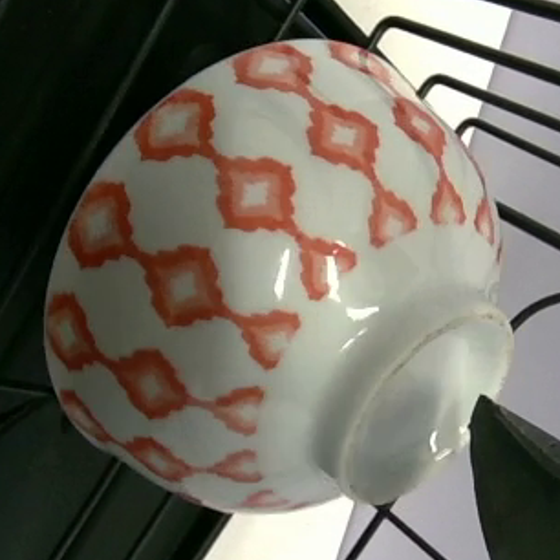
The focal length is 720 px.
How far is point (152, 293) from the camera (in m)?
0.128
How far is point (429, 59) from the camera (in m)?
0.266
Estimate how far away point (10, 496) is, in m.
0.125
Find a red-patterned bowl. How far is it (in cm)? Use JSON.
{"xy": [279, 332], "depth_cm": 12.7}
